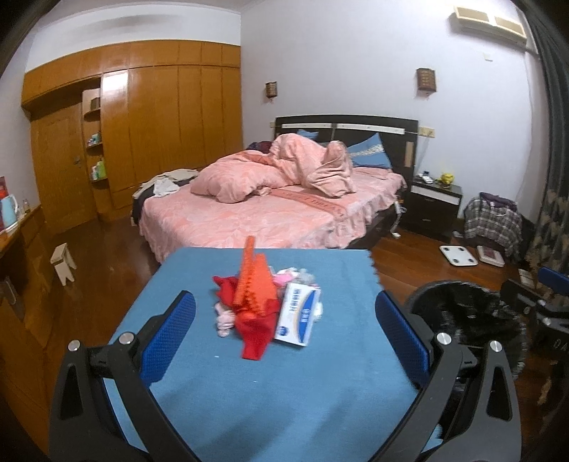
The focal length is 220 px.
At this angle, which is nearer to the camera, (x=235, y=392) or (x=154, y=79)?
(x=235, y=392)

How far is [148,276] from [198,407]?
59.00 inches

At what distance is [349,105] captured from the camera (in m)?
2.132

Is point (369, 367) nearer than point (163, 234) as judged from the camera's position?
Yes

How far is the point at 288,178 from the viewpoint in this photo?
1429mm

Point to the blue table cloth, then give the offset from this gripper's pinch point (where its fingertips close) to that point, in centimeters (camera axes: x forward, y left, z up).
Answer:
(221, 391), offset (13.2, 9.9, -20.8)

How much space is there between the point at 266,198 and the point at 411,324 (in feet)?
3.931

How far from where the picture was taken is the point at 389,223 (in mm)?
1693

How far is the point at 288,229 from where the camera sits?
893 mm

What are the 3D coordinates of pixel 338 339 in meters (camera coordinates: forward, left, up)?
(0.357, -0.095, -0.191)

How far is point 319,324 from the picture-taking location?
1.283 ft

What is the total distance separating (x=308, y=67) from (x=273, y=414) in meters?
3.169

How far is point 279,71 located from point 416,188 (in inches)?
98.38

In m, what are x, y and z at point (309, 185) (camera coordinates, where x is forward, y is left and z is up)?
(1.353, -0.152, 0.305)

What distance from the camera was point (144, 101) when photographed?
211.1cm

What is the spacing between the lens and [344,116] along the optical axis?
2.197 metres

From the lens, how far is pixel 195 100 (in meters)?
2.669

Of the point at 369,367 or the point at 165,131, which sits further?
the point at 165,131
